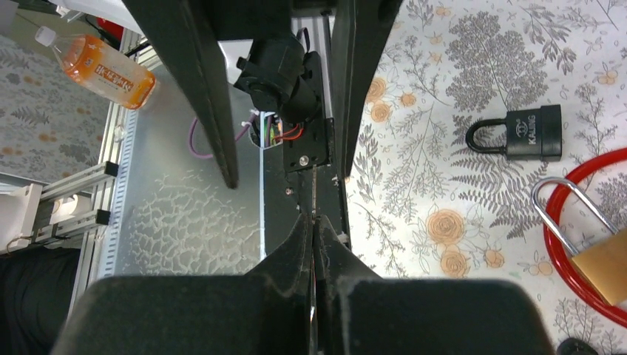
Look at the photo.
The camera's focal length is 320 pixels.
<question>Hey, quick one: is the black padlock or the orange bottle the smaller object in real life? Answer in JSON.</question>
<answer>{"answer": "black padlock"}</answer>
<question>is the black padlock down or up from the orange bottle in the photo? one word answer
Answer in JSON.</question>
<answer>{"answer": "down"}</answer>
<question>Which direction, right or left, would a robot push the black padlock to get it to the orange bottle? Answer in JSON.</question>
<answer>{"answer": "left"}</answer>
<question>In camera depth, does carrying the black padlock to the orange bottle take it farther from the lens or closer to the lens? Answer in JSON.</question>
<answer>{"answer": "farther"}</answer>
